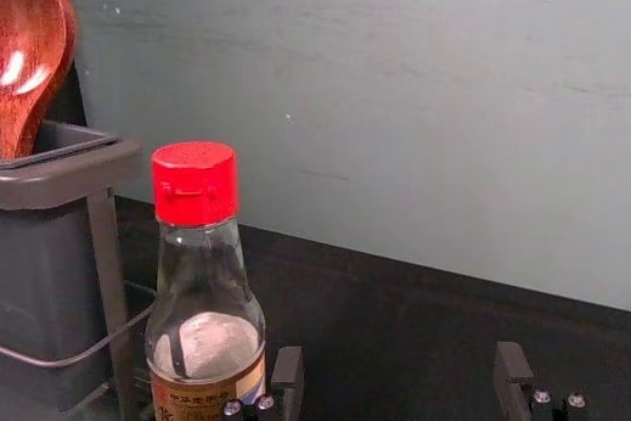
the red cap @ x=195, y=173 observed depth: 16.1 centimeters
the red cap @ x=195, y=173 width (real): 2.8 centimeters
